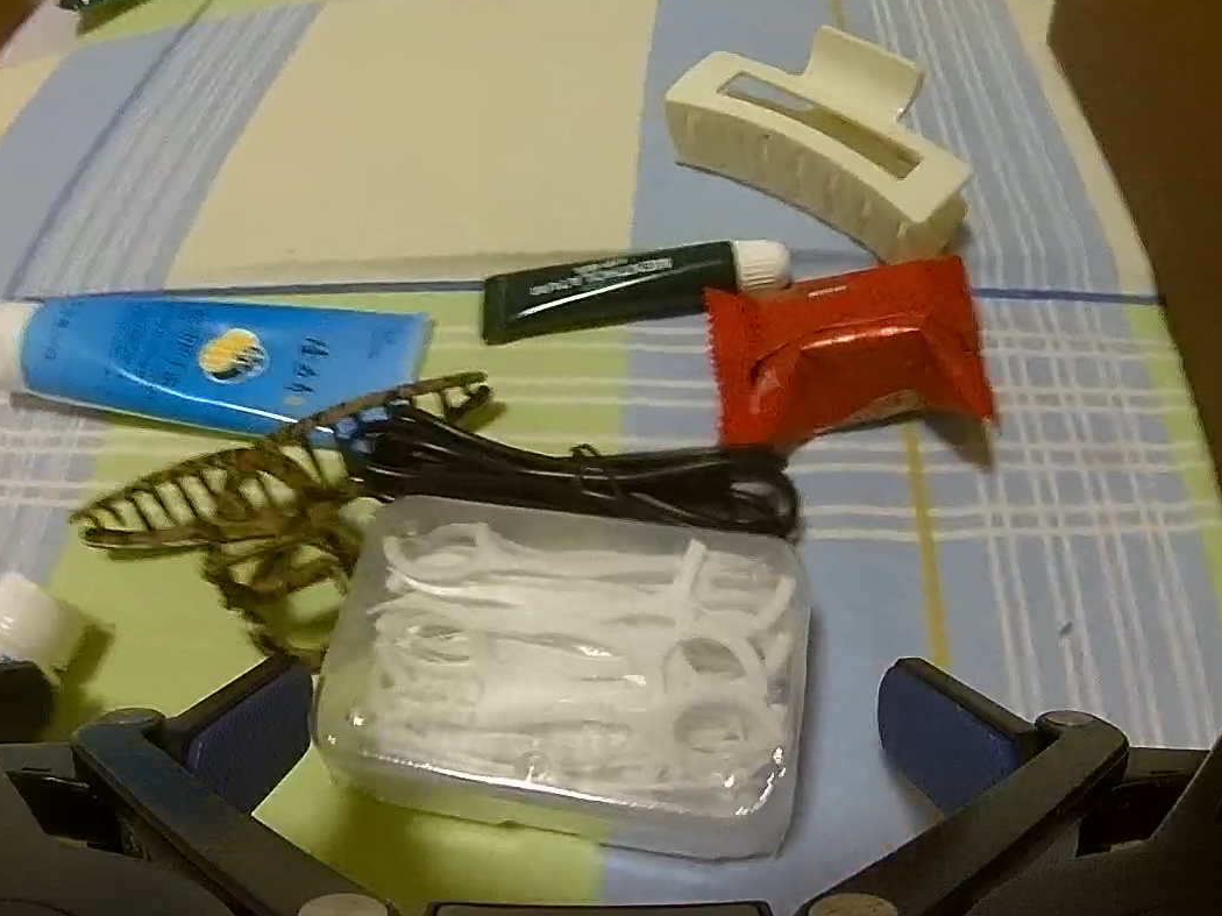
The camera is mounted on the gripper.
Question: Taking error as where the robot ended minus where it should be, in image x increasing rightward: if it should be at the blue tube but ended at the red packet near x=867, y=347, is the error negative or positive?
[A] positive
[B] negative
Answer: A

Question: Sorting the blue tube and the red packet near x=867, y=347 by pixel x in ascending order, which comes first, the red packet near x=867, y=347 or the blue tube?
[A] the blue tube
[B] the red packet
Answer: A

